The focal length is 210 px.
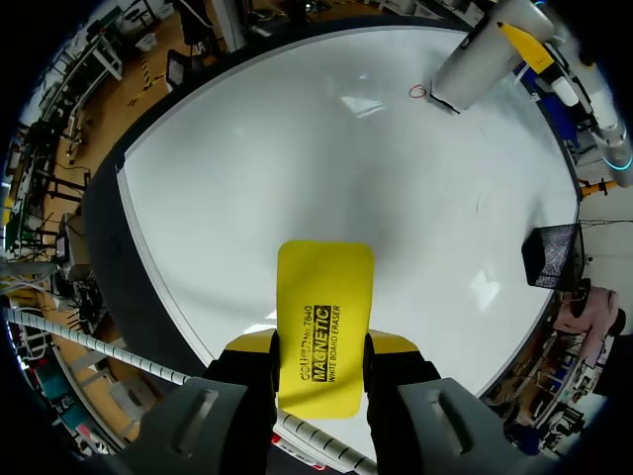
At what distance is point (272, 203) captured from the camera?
7.03 inches

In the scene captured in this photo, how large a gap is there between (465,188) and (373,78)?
17.0 cm

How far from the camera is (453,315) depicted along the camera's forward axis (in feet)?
0.609

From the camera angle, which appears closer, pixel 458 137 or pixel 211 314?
pixel 211 314

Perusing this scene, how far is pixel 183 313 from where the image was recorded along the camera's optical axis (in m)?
0.169

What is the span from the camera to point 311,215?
180 mm

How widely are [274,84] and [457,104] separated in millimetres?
224

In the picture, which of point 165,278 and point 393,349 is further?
point 165,278

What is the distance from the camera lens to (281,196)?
179 mm

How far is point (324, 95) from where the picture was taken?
185 mm

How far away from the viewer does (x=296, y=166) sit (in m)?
0.181

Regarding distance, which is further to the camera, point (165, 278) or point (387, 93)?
point (387, 93)

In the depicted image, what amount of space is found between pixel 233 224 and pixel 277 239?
43 mm

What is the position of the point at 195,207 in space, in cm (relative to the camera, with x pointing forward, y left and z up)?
(17.4, 12.2, 3.4)

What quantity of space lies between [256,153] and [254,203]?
49 mm

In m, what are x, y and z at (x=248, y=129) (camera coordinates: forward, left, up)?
(0.179, 0.074, 0.114)

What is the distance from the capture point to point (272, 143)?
0.180 meters

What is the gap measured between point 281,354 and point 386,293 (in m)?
0.122

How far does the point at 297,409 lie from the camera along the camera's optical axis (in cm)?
8.5

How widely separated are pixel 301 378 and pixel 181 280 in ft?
0.513

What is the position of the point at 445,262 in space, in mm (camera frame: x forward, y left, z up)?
(187, -127, -21)
